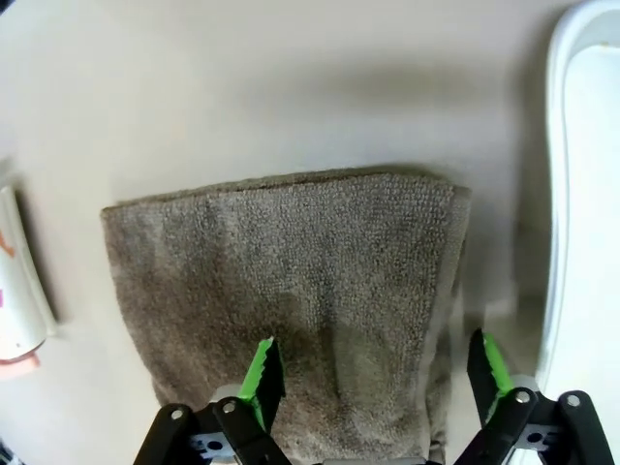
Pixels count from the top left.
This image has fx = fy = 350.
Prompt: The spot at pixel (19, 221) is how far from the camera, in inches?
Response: 7.1 in

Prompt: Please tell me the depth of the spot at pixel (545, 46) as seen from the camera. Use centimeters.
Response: 9.8 cm

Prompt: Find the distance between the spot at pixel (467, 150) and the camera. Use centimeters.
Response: 11.9 cm

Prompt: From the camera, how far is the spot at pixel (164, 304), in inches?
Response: 6.2 in

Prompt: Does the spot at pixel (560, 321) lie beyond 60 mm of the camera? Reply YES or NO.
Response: YES

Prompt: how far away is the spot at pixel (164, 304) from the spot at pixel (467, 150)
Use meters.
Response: 0.147 m

